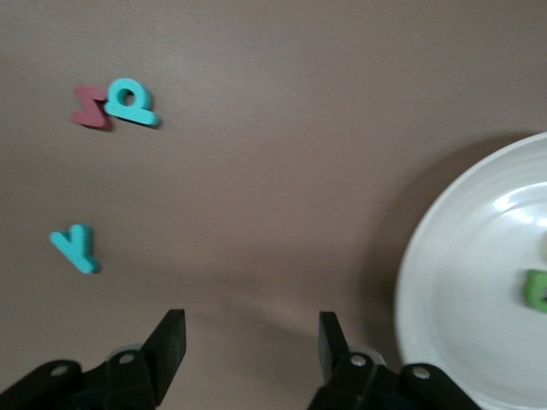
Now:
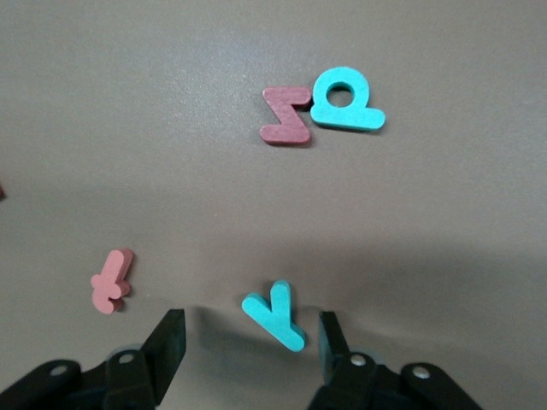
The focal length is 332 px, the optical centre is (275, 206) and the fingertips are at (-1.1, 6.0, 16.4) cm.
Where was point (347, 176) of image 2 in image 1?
[132, 154]
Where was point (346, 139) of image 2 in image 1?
[130, 128]
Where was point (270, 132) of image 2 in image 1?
[77, 117]
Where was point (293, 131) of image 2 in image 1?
[93, 118]
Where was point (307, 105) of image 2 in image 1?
[103, 101]
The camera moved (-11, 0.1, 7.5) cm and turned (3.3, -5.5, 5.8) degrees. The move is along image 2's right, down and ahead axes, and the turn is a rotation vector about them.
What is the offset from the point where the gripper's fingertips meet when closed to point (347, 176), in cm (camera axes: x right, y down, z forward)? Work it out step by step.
Match in image 1: (132, 154)
Lens distortion: small
Without the rotation = (132, 154) rotated by (-3.3, 5.5, -5.8) degrees = (166, 187)
Disparity in x = 166 − 347 = -181 px
Pixels from centre = 166 − 275 = -109 px
Depth = (focal length × move right − pixels from centre × move ahead) ÷ disparity = (332 × (-11) − (-109) × 7.5) ÷ (-181) = (-3652 − (-817.5)) ÷ (-181) = -2834.5 ÷ (-181) = 15.7 cm
Right of the camera = (x − centre x) × depth ÷ focal length = (347 − 275) × 15.7 ÷ 332 = 3.4 cm
Down from the camera = (y − centre y) × depth ÷ focal length = (176 − 206) × 15.7 ÷ 332 = -1.4 cm
Offset = (right, down, depth) − fingertips = (3.4, -1.4, 15.7) − (-1.1, 6.0, 16.4) = (4.5, -7.4, -0.7) cm
Would the fingertips close on that exact spot? no
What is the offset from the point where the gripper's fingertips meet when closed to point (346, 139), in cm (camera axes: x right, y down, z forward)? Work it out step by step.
Match in image 1: (130, 128)
Lens distortion: small
Without the rotation = (130, 128) rotated by (-3.3, 5.5, -5.8) degrees = (162, 163)
Disparity in x = 162 − 346 = -184 px
Pixels from centre = 162 − 275 = -113 px
Depth = (focal length × move right − pixels from centre × move ahead) ÷ disparity = (332 × (-11) − (-113) × 7.5) ÷ (-184) = (-3652 − (-847.5)) ÷ (-184) = -2804.5 ÷ (-184) = 15.2 cm
Right of the camera = (x − centre x) × depth ÷ focal length = (346 − 275) × 15.2 ÷ 332 = 3.3 cm
Down from the camera = (y − centre y) × depth ÷ focal length = (139 − 206) × 15.2 ÷ 332 = -3.1 cm
Offset = (right, down, depth) − fingertips = (3.3, -3.1, 15.2) − (-1.1, 6.0, 16.4) = (4.4, -9.1, -1.2) cm
Would the fingertips close on that exact spot? no
